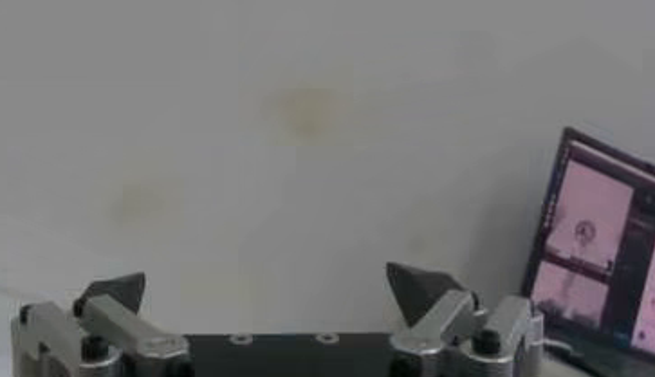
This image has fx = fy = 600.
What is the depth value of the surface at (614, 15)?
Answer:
873 millimetres
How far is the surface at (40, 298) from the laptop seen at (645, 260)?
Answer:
757 millimetres
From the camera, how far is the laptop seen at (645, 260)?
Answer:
834 millimetres
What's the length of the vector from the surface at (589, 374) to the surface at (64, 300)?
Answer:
562 millimetres
